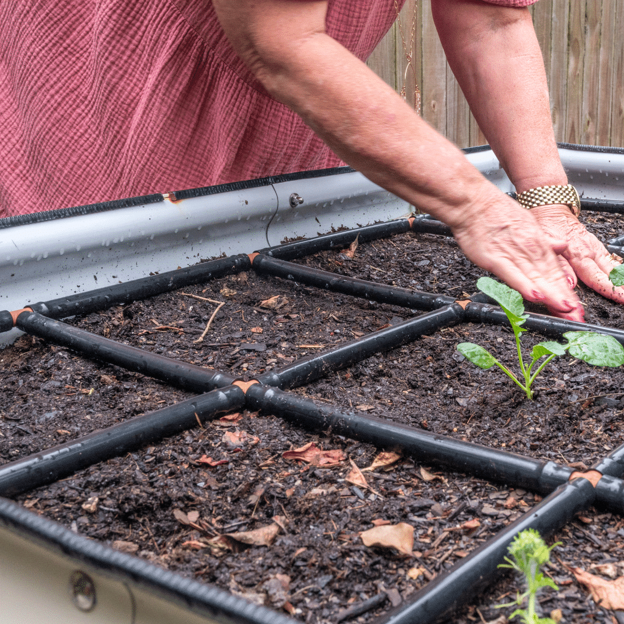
(1) The green leafy plant in corner at pixel (x=541, y=351) is how far from the camera? (Unit: centimeters)
Solution: 106.1 cm
(2) Can you see whether the surface at (x=26, y=159) or the dried brown leaf at pixel (x=612, y=590) is farther from the camera?
Solution: the surface at (x=26, y=159)
(3) The watch band is how far from the camera? (Unit: centimeters)
Solution: 141.9 cm
(4) Tell me the distance from the camera to the green leaf at pixel (x=596, y=349). (Unit: centimeters)
Solution: 106.0 cm
(5) Guess how far the surface at (x=189, y=202) is from the lens. (Unit: centimeters)
Solution: 138.4 cm
(6) Camera-to-surface at (x=436, y=386) range? (Unit: centimeters)
Solution: 111.4 cm
(7) how far away is the surface at (x=133, y=404) from the camera in this shot
(Unit: centimeters)
Solution: 106.7 cm
(8) distance the watch band at pixel (x=549, y=197) and the green leafy plant in corner at pixel (x=541, y=351)
(Unit: centimeters)
Solution: 40.8 cm
